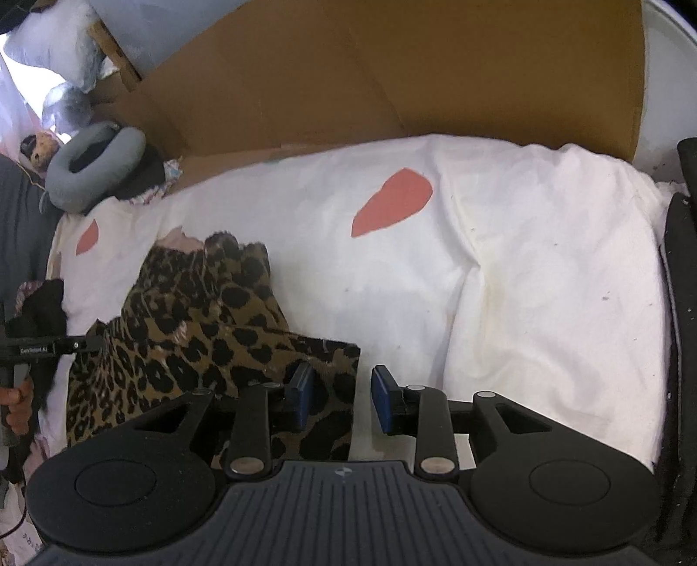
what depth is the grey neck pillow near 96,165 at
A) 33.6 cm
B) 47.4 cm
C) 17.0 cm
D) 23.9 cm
B
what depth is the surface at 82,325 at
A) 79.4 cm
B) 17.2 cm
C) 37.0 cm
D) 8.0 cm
C
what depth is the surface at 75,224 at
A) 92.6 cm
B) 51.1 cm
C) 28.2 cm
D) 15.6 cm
B
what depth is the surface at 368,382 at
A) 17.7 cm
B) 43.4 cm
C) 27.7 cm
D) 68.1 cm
A
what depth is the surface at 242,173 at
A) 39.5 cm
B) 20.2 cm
A
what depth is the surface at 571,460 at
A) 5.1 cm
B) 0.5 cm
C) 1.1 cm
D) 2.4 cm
A
